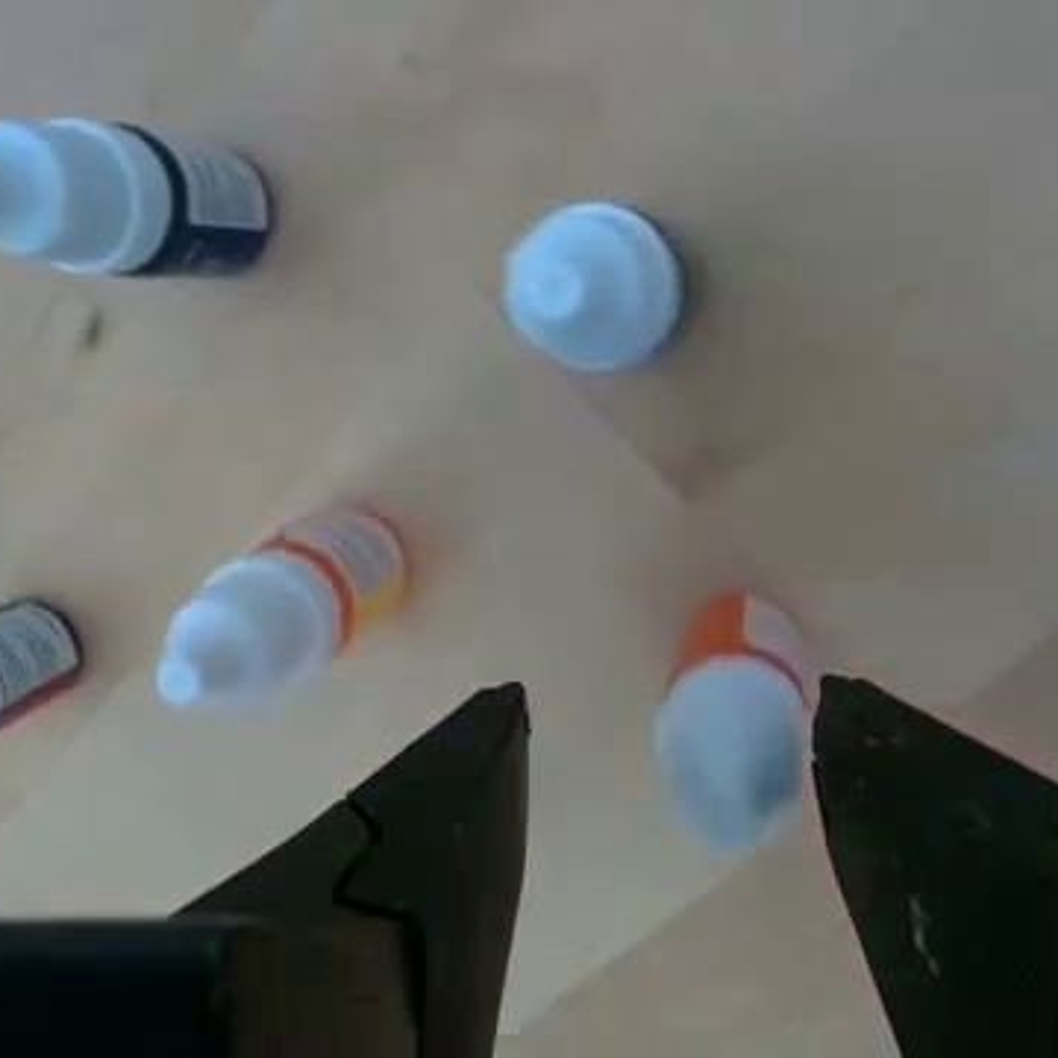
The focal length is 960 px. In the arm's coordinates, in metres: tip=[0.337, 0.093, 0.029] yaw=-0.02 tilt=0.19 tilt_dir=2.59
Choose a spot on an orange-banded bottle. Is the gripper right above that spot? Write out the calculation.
Orange-banded bottle: at (736, 715)
Spot straight below the gripper: (667, 683)
Offset right in the picture ≈ 0.008 m
Offset up in the picture ≈ -0.002 m
Picture right, in the arm's axes = (cos(yaw), sin(yaw)) = (cos(-0.02), sin(-0.02)) = (1.000, -0.020)
Picture up, in the arm's axes = (-sin(yaw), cos(yaw)) = (0.020, 1.000)
Move = offset right · picture right + offset up · picture up = 0.008 · (1.000, -0.020) + (-0.002) · (0.020, 1.000) = (0.008, -0.002) m
Target = tip + move = (0.337, 0.093) + (0.008, -0.002) = (0.345, 0.091) m
Distance to move = √(0.008² + (-0.002)²) = 0.008 m
Lined up (within 0.02 m)? 0.008 < 0.02, so yes
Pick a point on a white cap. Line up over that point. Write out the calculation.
White cap: at (592, 286)
Spot straight below the gripper: (667, 683)
Offset right in the picture ≈ -0.007 m
Offset up in the picture ≈ 0.047 m
Picture right, in the arm's axes = (cos(yaw), sin(yaw)) = (cos(-0.02), sin(-0.02)) = (1.000, -0.020)
Picture up, in the arm's axes = (-sin(yaw), cos(yaw)) = (0.020, 1.000)
Move = offset right · picture right + offset up · picture up = -0.007 · (1.000, -0.020) + 0.047 · (0.020, 1.000) = (-0.006, 0.047) m
Target = tip + move = (0.337, 0.093) + (-0.006, 0.047) = (0.331, 0.140) m
Distance to move = √((-0.006)² + 0.047²) = 0.047 m
Lined up to begin with (within 0.02 m)? 0.047 ≥ 0.02, so no
